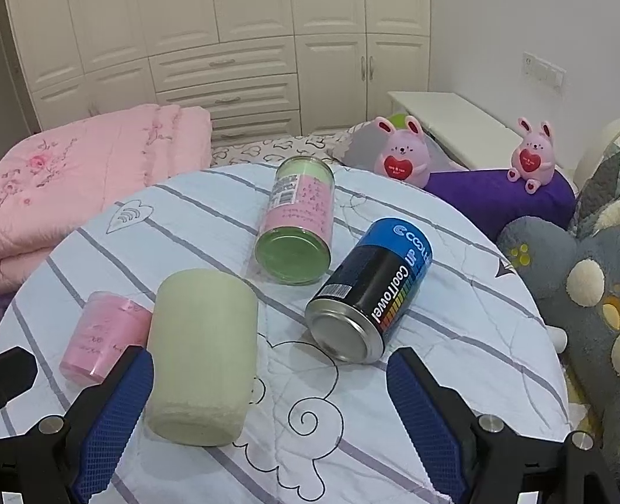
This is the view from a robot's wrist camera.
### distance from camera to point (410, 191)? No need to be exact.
18 in

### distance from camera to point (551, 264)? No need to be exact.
25 in

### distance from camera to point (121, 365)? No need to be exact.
4 in

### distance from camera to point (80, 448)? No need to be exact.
2 in

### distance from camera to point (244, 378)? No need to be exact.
8 in

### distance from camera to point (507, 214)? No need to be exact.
28 in

